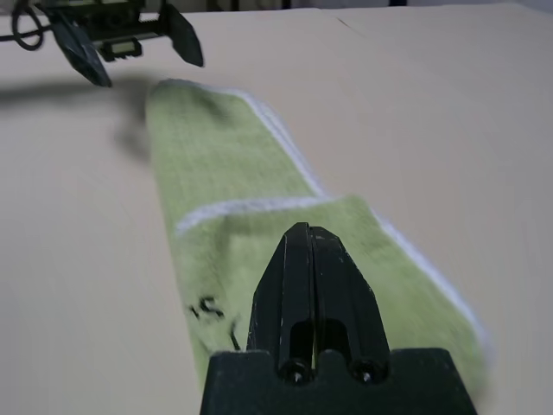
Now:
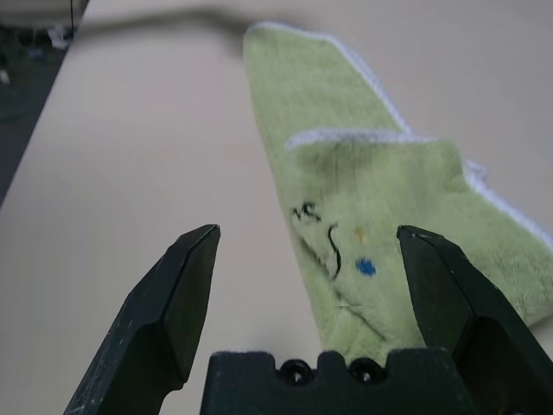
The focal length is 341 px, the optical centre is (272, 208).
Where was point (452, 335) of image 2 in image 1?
on the gripper
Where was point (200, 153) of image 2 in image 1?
[84, 240]
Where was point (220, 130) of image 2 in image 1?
[112, 209]
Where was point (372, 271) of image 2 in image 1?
hidden
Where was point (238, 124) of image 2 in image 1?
[135, 199]
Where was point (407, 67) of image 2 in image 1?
[318, 122]
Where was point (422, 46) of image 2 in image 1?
[331, 98]
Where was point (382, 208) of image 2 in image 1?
hidden
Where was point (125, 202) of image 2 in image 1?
out of view
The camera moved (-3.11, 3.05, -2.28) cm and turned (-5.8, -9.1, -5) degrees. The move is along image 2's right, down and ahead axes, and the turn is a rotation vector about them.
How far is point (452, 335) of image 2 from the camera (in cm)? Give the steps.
Same point in image 1: it moves with the camera, so can't triangulate
Estimated depth ≈ 8.2 cm
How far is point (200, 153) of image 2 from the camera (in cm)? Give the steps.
Same point in image 1: (84, 240)
Lens distortion: small
Corrected for the turn = (84, 240) rotated by (5.8, 9.1, 5) degrees = (149, 191)
Shift in x = 149 - 200 = -51 px
Pixels from centre = 149 - 272 = -123 px
Depth = (focal length * move right - pixels from centre * move ahead) / shift = (341 * (-3.11) - (-123) * (-2.28)) / (-51) = (-1060.51 - 280.44) / (-51) = -1340.95 / (-51) = 26.3 cm
